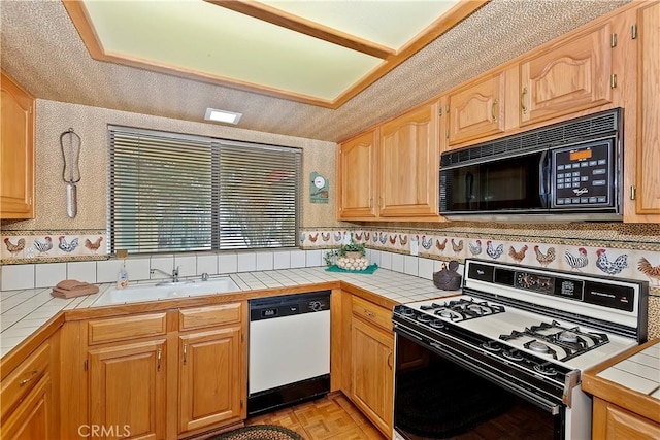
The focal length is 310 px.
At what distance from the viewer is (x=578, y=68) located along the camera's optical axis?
119 centimetres

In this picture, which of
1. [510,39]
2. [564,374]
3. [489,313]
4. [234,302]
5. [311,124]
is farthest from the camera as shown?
[311,124]

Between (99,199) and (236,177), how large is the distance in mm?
955

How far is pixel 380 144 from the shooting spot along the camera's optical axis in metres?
2.38

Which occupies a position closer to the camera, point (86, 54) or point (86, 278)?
point (86, 54)

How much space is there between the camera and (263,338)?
204cm

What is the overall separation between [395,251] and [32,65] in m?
2.53

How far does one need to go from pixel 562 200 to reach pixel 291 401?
2003 millimetres

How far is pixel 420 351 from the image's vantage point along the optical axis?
5.01ft

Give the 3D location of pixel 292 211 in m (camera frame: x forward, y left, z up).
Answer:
(2.88, 0.35, 0.08)

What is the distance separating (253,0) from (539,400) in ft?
5.48

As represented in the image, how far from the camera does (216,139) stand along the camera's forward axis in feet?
8.26

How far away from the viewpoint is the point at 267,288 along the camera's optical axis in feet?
6.75

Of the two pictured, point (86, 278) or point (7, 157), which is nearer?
point (7, 157)

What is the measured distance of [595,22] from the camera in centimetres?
114

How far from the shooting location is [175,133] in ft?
7.72

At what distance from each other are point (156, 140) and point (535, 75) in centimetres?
238

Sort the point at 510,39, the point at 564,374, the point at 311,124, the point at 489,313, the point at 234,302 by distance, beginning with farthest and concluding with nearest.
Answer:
the point at 311,124 > the point at 234,302 > the point at 489,313 > the point at 510,39 > the point at 564,374

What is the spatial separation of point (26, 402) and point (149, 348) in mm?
562

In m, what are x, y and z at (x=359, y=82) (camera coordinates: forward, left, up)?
(1.74, -0.16, 0.77)

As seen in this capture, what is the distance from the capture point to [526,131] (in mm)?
1380

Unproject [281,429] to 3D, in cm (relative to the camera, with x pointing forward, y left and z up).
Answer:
(196, 31, -132)
